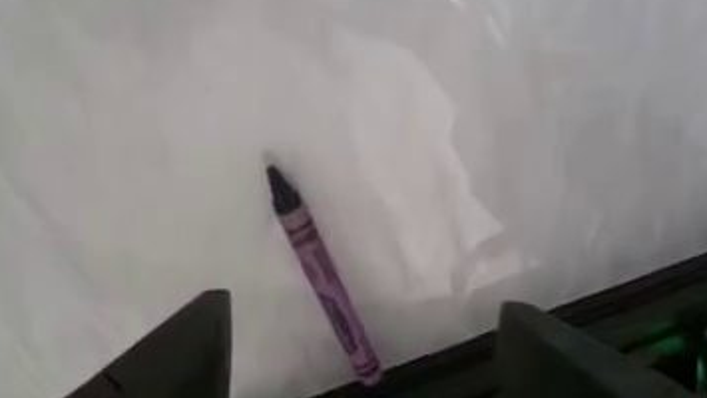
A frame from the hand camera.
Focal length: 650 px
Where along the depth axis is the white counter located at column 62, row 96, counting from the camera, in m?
0.138 metres
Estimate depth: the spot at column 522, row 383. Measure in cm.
9.4 centimetres
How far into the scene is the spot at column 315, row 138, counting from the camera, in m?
0.159 metres
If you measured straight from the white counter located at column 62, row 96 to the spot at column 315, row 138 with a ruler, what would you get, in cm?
5.9 centimetres
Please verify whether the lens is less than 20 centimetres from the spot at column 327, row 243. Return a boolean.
true
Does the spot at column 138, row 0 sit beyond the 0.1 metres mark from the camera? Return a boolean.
true
